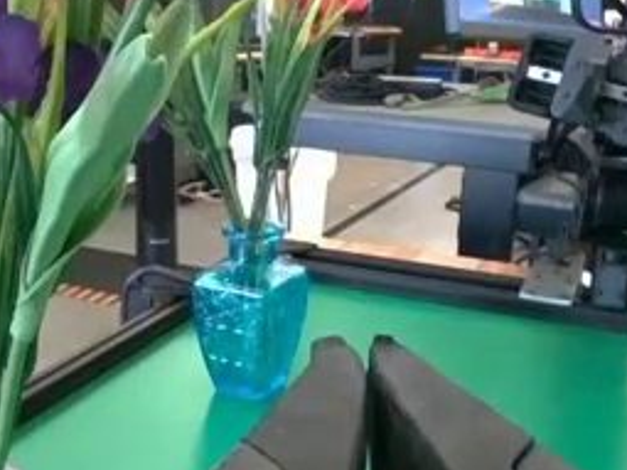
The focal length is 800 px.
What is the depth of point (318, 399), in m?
0.085
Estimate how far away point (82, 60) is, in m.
0.198
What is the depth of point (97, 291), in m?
3.131
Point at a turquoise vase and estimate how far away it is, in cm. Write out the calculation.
Pixel: (252, 289)
Edges: (250, 232), (250, 399)
Apparent size = 399 - 232 = 167 px
Physical size ~ 12.4 cm
Depth = focal length * physical size / apparent size = 800 * 12.4 / 167 = 59.4 cm
